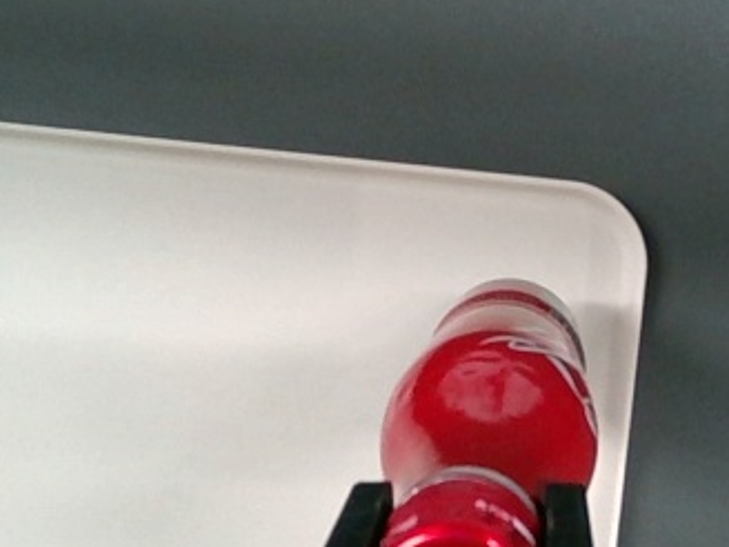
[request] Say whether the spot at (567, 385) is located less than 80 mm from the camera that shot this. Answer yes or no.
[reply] No.
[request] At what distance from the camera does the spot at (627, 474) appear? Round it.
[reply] The distance from the camera to the spot at (627, 474) is 14 in.
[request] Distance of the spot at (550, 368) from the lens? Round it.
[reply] The estimated depth of the spot at (550, 368) from the camera is 7 in.
